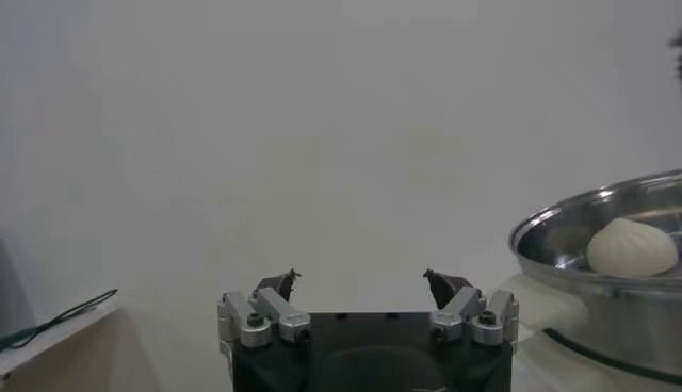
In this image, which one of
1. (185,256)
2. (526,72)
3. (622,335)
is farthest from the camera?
(185,256)

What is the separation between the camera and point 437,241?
630 millimetres

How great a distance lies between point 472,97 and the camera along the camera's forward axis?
1.954ft

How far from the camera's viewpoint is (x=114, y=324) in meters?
0.682

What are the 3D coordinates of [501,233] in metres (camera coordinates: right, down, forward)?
(0.284, 0.065, 0.625)

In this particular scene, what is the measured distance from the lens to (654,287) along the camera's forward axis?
0.726 feet

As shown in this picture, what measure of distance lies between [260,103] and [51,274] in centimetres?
53.0

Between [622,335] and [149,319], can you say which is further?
[149,319]

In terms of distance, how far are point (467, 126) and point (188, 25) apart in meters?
0.511

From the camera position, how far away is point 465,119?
0.600 metres

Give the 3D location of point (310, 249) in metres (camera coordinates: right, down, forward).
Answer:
(-0.058, 0.095, 0.640)

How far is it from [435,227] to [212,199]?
1.328ft

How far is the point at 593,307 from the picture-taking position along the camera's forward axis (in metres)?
0.254

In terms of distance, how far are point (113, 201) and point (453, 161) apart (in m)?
0.625

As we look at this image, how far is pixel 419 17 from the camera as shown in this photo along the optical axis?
58.3 centimetres

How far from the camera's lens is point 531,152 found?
60.5 cm

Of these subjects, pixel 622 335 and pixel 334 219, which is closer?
pixel 622 335

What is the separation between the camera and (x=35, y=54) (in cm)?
61.9

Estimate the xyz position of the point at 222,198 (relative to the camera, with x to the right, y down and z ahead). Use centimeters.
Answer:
(-21.8, 0.2, 63.5)

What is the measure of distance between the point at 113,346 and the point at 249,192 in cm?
42.4

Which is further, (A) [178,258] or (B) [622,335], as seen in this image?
(A) [178,258]

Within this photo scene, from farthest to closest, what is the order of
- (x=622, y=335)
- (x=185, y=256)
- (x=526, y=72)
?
1. (x=185, y=256)
2. (x=526, y=72)
3. (x=622, y=335)

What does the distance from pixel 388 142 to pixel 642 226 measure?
36.2cm
